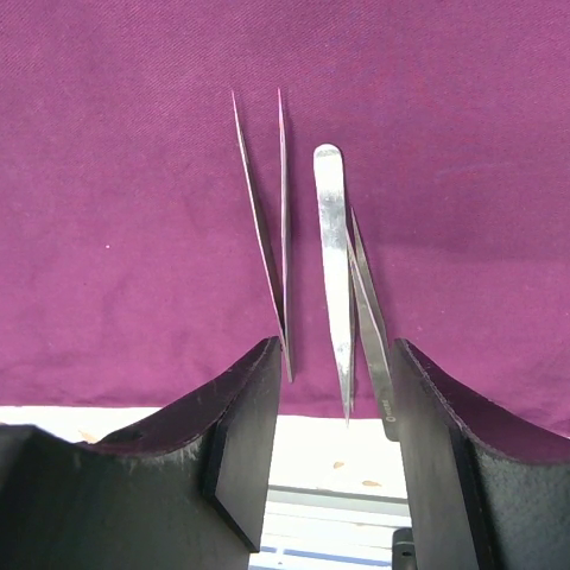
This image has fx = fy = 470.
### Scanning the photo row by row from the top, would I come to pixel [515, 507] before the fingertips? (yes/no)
no

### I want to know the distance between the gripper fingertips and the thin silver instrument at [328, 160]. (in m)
about 0.066 meters

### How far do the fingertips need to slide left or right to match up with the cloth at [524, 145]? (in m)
right: 0.061 meters

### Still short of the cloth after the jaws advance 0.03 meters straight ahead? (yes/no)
yes

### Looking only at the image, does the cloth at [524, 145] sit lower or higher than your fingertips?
higher

